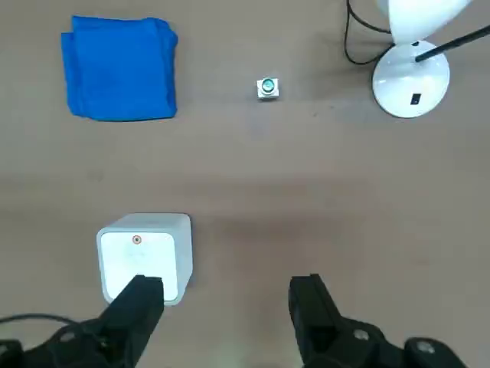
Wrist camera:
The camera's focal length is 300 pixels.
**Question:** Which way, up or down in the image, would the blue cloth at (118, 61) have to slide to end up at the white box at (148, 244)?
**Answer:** down

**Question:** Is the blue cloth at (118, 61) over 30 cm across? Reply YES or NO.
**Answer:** NO

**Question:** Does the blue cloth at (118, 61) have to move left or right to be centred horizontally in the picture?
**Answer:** right

